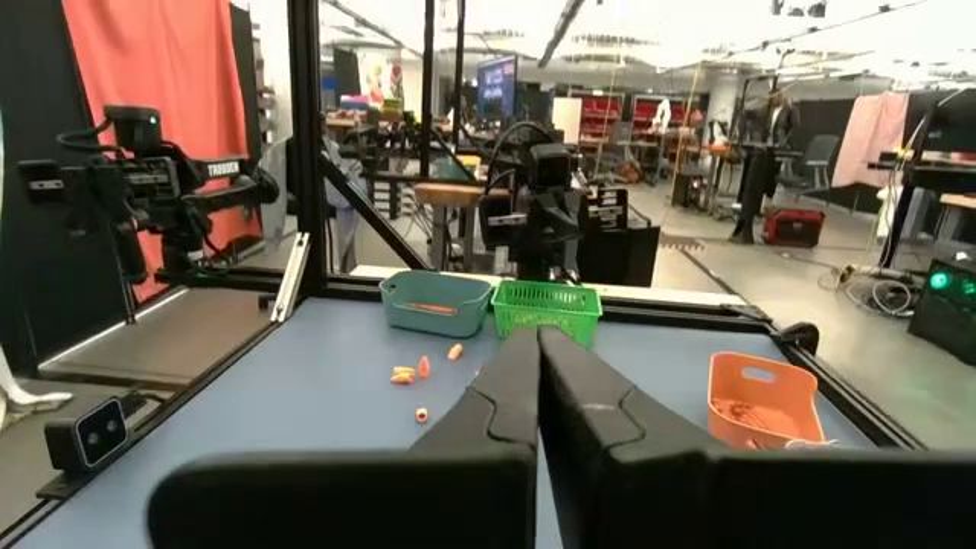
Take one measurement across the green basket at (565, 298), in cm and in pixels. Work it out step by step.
Physical span ≈ 14.3 cm
Edge pixels: (494, 307), (598, 318)
Span in pixels = √((598 - 494)² + (318 - 307)²) = 105 px
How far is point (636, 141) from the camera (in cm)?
485.7
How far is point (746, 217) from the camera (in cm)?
478.6
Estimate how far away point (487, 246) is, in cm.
63.9
